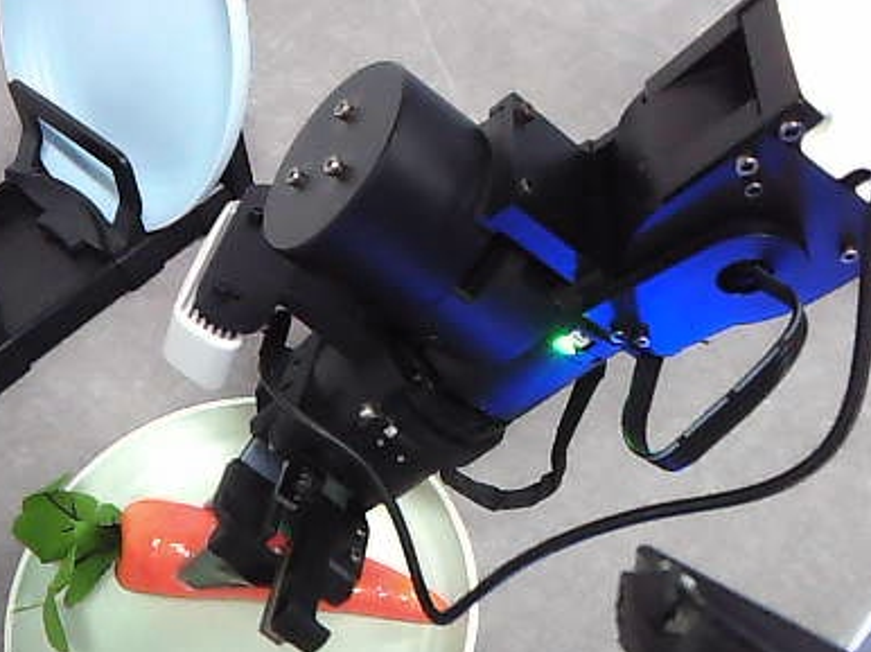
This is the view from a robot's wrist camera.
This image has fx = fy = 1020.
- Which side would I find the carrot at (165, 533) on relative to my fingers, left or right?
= left
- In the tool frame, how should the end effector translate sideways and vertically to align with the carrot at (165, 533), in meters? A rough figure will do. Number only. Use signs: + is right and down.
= -0.06, 0.15
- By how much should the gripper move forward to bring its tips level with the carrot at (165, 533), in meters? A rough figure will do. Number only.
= 0.28
